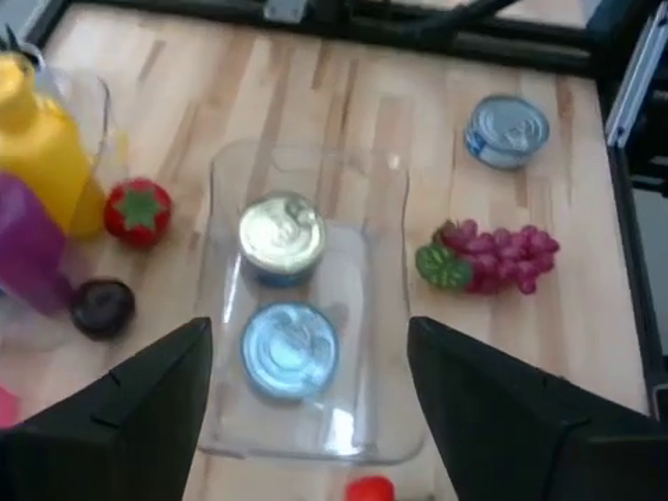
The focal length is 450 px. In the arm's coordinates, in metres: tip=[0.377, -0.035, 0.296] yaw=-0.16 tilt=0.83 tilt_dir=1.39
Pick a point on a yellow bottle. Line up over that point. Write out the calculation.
Yellow bottle: at (28, 144)
Going straight down, the gripper lands at: (280, 443)
Gap right in the picture ≈ -0.198 m
Gap up in the picture ≈ 0.205 m
Picture right, in the arm's axes = (cos(yaw), sin(yaw)) = (cos(-0.16), sin(-0.16)) = (0.987, -0.159)
Picture up, in the arm's axes = (-sin(yaw), cos(yaw)) = (0.159, 0.987)
Move = gap right × picture right + gap up × picture up = -0.198 × (0.987, -0.159) + 0.205 × (0.159, 0.987) = (-0.163, 0.234) m
Goal = tip + move = (0.377, -0.035) + (-0.163, 0.234) = (0.214, 0.199) m
Length of the move = √((-0.163)² + 0.234²) = 0.285 m
Lined up already (within 0.02 m)? 0.285 ≥ 0.02, so no
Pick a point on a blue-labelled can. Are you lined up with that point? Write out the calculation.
Blue-labelled can: at (283, 231)
Going straight down, the gripper lands at: (280, 443)
Gap right in the picture ≈ 0.003 m
Gap up in the picture ≈ 0.181 m
Picture right, in the arm's axes = (cos(yaw), sin(yaw)) = (cos(-0.16), sin(-0.16)) = (0.987, -0.159)
Picture up, in the arm's axes = (-sin(yaw), cos(yaw)) = (0.159, 0.987)
Move = gap right × picture right + gap up × picture up = 0.003 × (0.987, -0.159) + 0.181 × (0.159, 0.987) = (0.032, 0.178) m
Goal = tip + move = (0.377, -0.035) + (0.032, 0.178) = (0.409, 0.143) m
Length of the move = √(0.032² + 0.178²) = 0.181 m
Lined up (within 0.02 m)? 0.181 ≥ 0.02, so no
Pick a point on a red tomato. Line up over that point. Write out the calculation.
Red tomato: at (139, 203)
Going straight down, the gripper lands at: (280, 443)
Gap right in the picture ≈ -0.131 m
Gap up in the picture ≈ 0.205 m
Picture right, in the arm's axes = (cos(yaw), sin(yaw)) = (cos(-0.16), sin(-0.16)) = (0.987, -0.159)
Picture up, in the arm's axes = (-sin(yaw), cos(yaw)) = (0.159, 0.987)
Move = gap right × picture right + gap up × picture up = -0.131 × (0.987, -0.159) + 0.205 × (0.159, 0.987) = (-0.097, 0.223) m
Goal = tip + move = (0.377, -0.035) + (-0.097, 0.223) = (0.280, 0.188) m
Length of the move = √((-0.097)² + 0.223²) = 0.243 m
Lined up already (within 0.02 m)? 0.243 ≥ 0.02, so no
